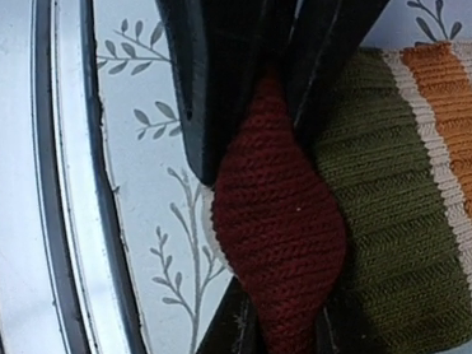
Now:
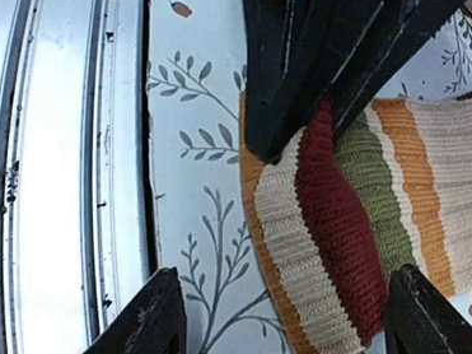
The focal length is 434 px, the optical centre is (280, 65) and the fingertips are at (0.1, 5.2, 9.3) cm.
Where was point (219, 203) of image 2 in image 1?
[187, 184]
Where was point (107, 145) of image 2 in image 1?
[64, 143]
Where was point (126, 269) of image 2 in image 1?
[93, 277]
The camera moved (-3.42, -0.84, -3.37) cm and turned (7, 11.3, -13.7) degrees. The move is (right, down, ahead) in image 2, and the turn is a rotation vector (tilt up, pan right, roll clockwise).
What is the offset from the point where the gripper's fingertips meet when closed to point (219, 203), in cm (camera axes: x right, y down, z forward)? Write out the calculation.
Same point in image 1: (187, 184)
Lens distortion: small
With the camera's turn undone = (187, 184) rotated by (-7, -11.3, 13.7) degrees = (51, 214)
Disparity in x = 51 - 219 = -168 px
Pixels from centre = 51 - 280 = -229 px
Depth = (focal length · move right - pixels from centre · move ahead) / disparity = (434 · (-3.42) - (-229) · (-3.37)) / (-168) = (-1484.28 - 771.73) / (-168) = -2256.01 / (-168) = 13.4 cm
Right of the camera ≈ -2.0 cm
Down from the camera ≈ 4.4 cm
Offset = (right, down, depth) - fingertips = (-2.0, 4.4, 13.4) - (0.1, 5.2, 9.3) = (-2.1, -0.8, 4.1) cm
Between the fingers? no
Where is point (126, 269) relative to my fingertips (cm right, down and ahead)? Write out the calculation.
Same point in image 1: (93, 277)
Lens distortion: too large to triangulate
Estimated depth ≈ 11.2 cm
Right of the camera ≈ -4.5 cm
Down from the camera ≈ 5.9 cm
Offset = (right, down, depth) - fingertips = (-4.5, 5.9, 11.2) - (0.1, 5.2, 9.3) = (-4.6, 0.7, 1.9) cm
Between the fingers? maybe
